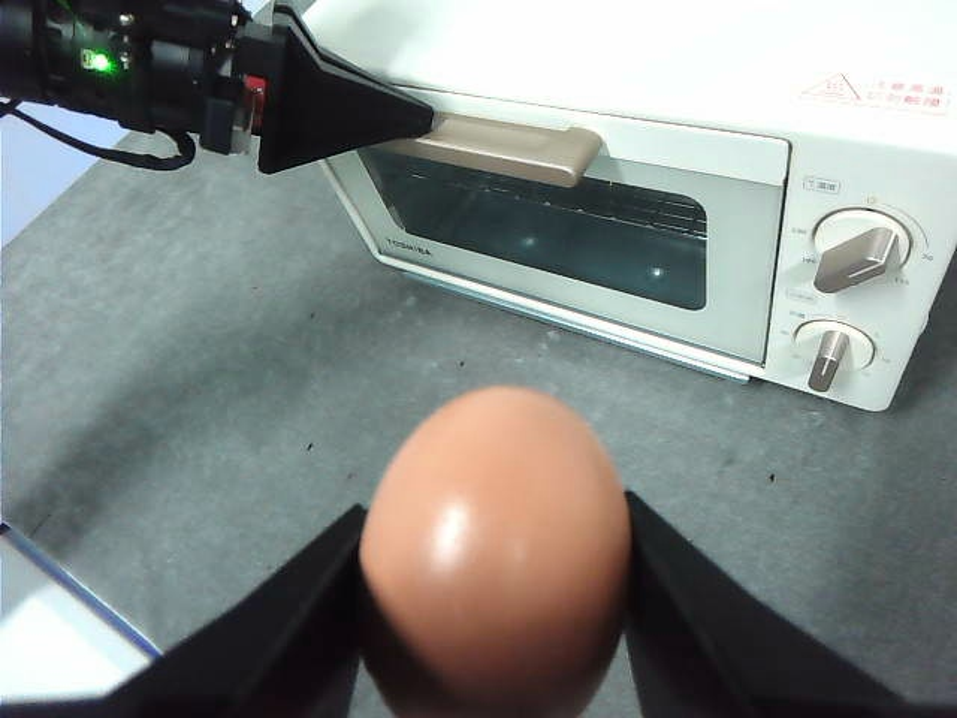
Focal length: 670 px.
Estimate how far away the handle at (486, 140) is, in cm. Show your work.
Physical span ≈ 2.6 cm
Edges: (481, 170), (491, 120)
Span in the image = √((491 - 481)² + (170 - 120)²) = 51 px
Distance = focal length · physical span / span in the image = 670 · 2.6 / 51 = 34.2 cm
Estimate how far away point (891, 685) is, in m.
0.32
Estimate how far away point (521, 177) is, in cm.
31.6
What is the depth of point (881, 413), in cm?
39.3
